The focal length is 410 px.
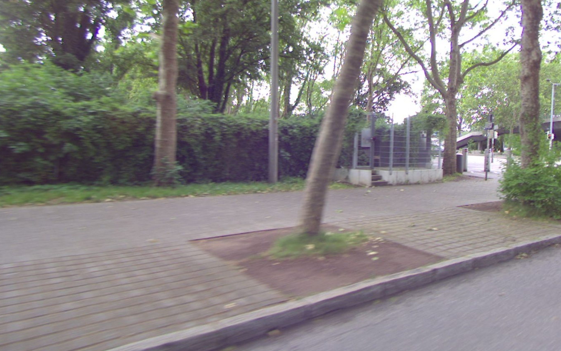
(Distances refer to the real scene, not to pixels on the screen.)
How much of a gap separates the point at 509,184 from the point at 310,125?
7.29m

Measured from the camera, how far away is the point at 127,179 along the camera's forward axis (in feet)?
40.9

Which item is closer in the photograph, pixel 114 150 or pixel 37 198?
pixel 37 198

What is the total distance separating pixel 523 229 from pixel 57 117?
36.7 feet

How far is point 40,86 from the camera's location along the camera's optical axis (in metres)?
11.5

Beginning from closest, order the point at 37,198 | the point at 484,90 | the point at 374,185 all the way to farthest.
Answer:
the point at 37,198, the point at 374,185, the point at 484,90

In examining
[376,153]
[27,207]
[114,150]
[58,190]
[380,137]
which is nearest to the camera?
[27,207]

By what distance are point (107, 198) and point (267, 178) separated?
18.6 ft

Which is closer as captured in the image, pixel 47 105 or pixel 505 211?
pixel 505 211

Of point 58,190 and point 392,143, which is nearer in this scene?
point 58,190

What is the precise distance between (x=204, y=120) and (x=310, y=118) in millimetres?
6880

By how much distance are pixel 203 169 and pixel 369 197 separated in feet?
17.4

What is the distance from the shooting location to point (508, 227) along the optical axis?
7.78 metres

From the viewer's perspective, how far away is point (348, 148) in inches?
604

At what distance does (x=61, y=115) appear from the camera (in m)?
11.0

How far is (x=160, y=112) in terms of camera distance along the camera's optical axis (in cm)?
1156

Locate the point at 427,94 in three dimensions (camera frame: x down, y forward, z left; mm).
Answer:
(-14501, 74081, -27224)

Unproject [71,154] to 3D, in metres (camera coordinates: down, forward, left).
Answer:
(-0.54, 11.11, 5.45)

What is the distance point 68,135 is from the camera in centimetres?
1110

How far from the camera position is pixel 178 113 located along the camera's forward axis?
12.9 m

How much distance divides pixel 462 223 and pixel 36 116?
10443 mm

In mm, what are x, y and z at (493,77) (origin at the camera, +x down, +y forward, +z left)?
(-13357, 55951, -30208)

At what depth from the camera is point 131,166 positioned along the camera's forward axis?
12.1 metres
